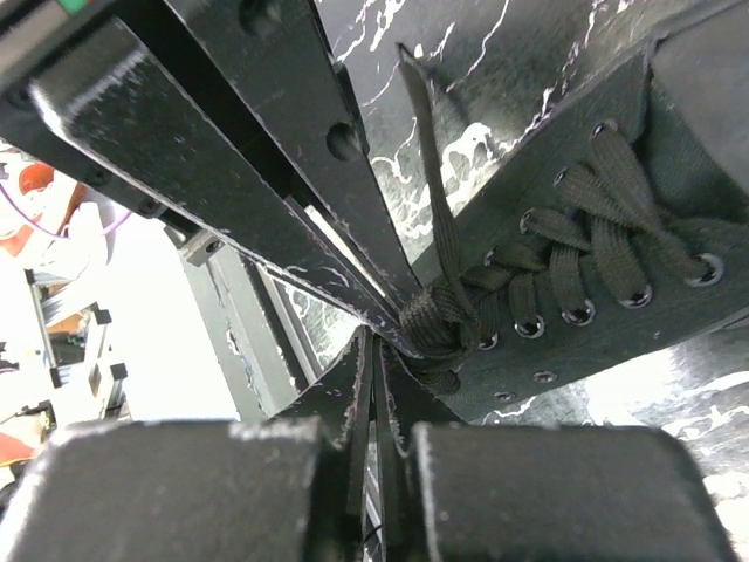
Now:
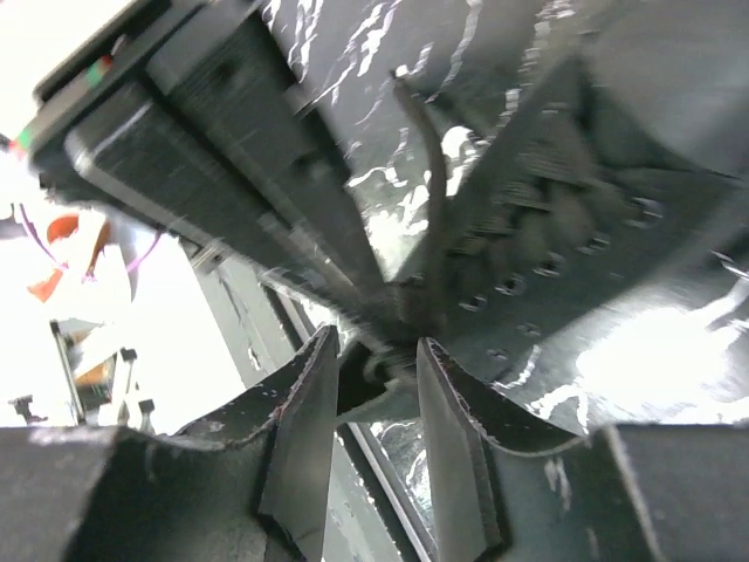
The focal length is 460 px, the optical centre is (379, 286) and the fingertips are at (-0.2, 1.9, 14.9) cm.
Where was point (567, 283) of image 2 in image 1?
[596, 335]
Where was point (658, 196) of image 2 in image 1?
[726, 254]
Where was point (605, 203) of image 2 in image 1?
[660, 254]
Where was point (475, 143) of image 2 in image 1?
[495, 147]
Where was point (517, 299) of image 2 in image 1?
[537, 343]
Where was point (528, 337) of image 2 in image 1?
[541, 384]
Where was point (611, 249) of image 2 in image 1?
[656, 306]
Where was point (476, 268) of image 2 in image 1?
[495, 304]
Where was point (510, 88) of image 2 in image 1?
[544, 87]
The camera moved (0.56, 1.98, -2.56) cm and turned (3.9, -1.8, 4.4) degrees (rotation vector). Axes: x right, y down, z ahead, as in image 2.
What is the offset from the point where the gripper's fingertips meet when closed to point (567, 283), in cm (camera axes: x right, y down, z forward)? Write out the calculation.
Same point in image 1: (596, 335)
Lens distortion: small
With the camera's turn undone = (596, 335) rotated by (-3.9, 1.8, -4.4) degrees = (620, 350)
Disparity in y = 350 - 283 = 67 px
Pixels from centre = 350 - 286 = 64 px
Depth = (focal length * move down - pixels from centre * move ahead) / disparity = (460 * 1.98 - 64 * (-2.56)) / 67 = (910.8 - (-163.84)) / 67 = 1074.64 / 67 = 16.0 cm
Right of the camera = (x - centre x) * depth / focal length = (567 - 379) * 16.0 / 460 = 6.5 cm
Down from the camera = (y - centre y) * depth / focal length = (283 - 286) * 16.0 / 460 = -0.1 cm
Offset = (right, down, depth) - fingertips = (6.5, -0.1, 16.0) - (-0.2, 1.9, 14.9) = (6.7, -2.0, 1.1) cm
Would the fingertips close on that exact spot? no
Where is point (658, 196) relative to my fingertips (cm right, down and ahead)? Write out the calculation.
Same point in image 1: (726, 254)
Lens distortion: small
With the camera's turn undone = (726, 254) rotated by (-3.9, 1.8, -4.4) degrees = (745, 257)
Disparity in x = 745 - 658 = 87 px
Pixels from centre = 745 - 379 = 366 px
Depth = (focal length * move right - pixels from centre * move ahead) / disparity = (460 * 0.56 - 366 * (-2.56)) / 87 = (257.6 - (-936.96)) / 87 = 1194.56 / 87 = 13.7 cm
Right of the camera = (x - centre x) * depth / focal length = (658 - 379) * 13.7 / 460 = 8.3 cm
Down from the camera = (y - centre y) * depth / focal length = (196 - 286) * 13.7 / 460 = -2.7 cm
Offset = (right, down, depth) - fingertips = (8.3, -2.7, 13.7) - (-0.2, 1.9, 14.9) = (8.5, -4.6, -1.2) cm
Would the fingertips close on that exact spot? no
